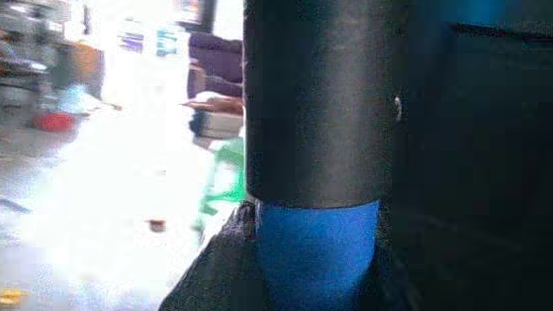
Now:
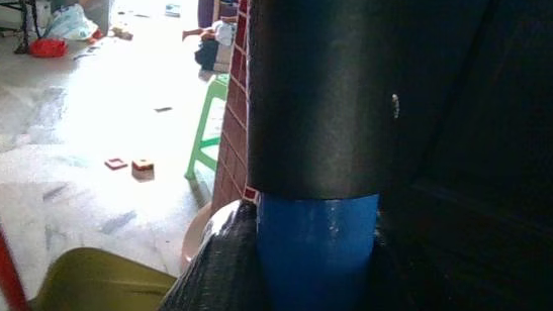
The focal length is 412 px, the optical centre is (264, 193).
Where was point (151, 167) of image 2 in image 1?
[162, 222]
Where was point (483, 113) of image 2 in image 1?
[435, 157]
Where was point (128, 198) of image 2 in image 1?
[145, 248]
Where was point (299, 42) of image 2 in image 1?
on the gripper
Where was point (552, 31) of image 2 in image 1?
[468, 107]
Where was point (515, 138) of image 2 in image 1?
[456, 172]
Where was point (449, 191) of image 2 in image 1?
[419, 211]
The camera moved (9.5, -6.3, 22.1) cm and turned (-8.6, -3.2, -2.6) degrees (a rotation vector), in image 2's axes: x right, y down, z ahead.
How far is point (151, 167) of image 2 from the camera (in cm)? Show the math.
Same point in image 1: (162, 222)
Lens distortion: small
Corrected for the turn = (162, 222) rotated by (8.6, 3.2, 2.6) degrees = (186, 156)
Disparity in x = 186 - 151 = 35 px
Pixels from centre = 186 - 264 = -78 px
Depth = (focal length * move right - pixels from centre * move ahead) / disparity = (412 * 9.5 - (-78) * 22.1) / 35 = (3914 - (-1723.8)) / 35 = 5637.8 / 35 = 161.1 cm
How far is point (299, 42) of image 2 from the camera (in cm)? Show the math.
Same point in image 1: it moves with the camera, so can't triangulate
Depth by eye: about 6.0 cm
